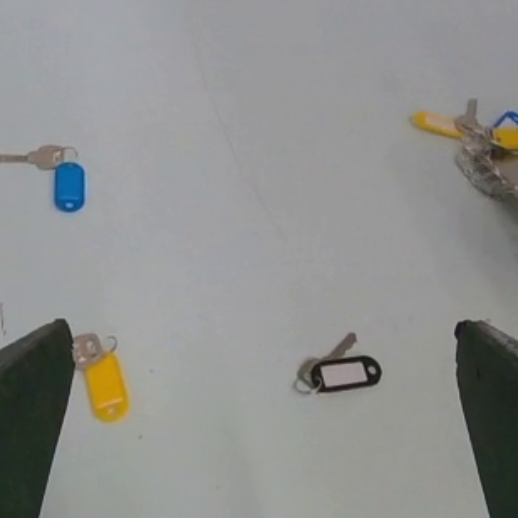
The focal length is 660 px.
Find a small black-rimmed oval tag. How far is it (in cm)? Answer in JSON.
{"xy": [351, 372], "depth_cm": 43.4}
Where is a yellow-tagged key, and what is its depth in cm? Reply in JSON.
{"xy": [101, 366], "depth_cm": 41.3}
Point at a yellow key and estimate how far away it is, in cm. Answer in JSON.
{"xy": [515, 139], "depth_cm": 56.9}
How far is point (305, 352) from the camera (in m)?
0.441
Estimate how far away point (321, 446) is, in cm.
40.5
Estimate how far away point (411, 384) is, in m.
0.438
